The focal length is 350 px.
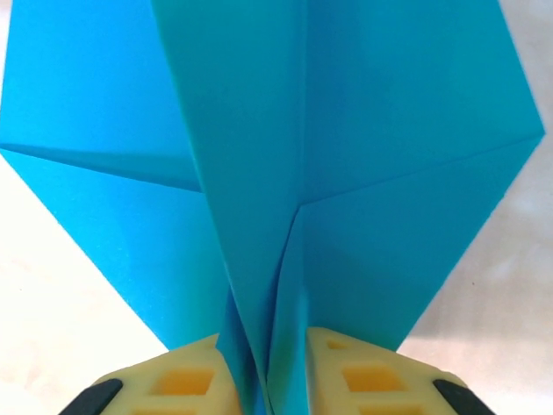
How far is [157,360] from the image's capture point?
0.07 meters

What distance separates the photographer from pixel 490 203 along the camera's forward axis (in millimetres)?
91

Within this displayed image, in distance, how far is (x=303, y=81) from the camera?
0.09 metres

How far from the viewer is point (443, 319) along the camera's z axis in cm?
9.7

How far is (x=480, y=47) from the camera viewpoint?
0.09 m

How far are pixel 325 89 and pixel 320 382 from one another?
7.1cm

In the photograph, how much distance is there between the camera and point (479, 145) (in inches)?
3.55

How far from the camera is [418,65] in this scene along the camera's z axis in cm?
8.8

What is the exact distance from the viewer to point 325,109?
9.4 cm

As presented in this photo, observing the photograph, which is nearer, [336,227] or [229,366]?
[229,366]

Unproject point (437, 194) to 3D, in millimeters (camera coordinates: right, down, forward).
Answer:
(43, -4, 92)

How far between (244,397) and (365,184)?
0.06m

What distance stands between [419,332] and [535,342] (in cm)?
3.1

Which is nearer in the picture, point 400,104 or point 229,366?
point 229,366

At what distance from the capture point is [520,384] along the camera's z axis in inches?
3.84

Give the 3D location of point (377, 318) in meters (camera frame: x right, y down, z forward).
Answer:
(0.027, 0.030, 0.093)

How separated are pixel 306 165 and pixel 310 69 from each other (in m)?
0.03

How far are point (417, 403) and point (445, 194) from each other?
0.182 ft

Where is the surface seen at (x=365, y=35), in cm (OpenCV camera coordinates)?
(2.3, -4.4, 8.8)
